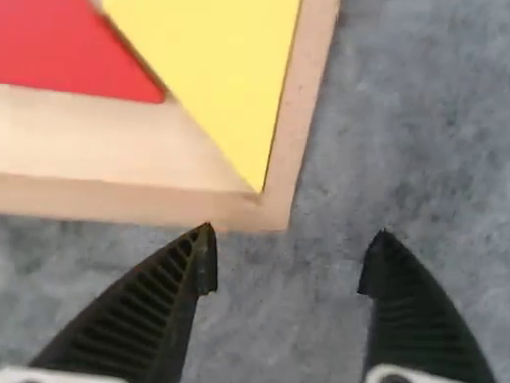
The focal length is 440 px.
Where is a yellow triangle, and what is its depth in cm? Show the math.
Location: (225, 33)
Edges: (118, 29), (288, 64)
Size in pixels = √((288 − 118)² + (64 − 29)²) = 174 px
True size ≈ 4.8 cm
Depth = focal length × true size / size in pixels = 440 × 4.8 / 174 = 12.1 cm
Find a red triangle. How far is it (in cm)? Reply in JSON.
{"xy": [20, 23], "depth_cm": 11.4}
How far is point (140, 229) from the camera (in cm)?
15.1
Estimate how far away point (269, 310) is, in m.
0.174
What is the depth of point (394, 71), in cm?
14.1
